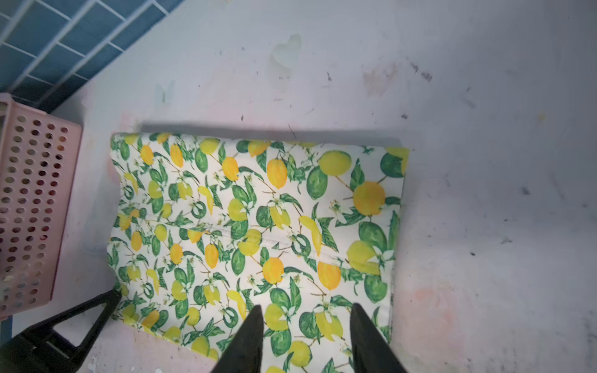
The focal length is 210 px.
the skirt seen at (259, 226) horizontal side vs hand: Left
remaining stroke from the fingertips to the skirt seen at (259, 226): 10.6 centimetres
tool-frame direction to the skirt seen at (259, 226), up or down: Down
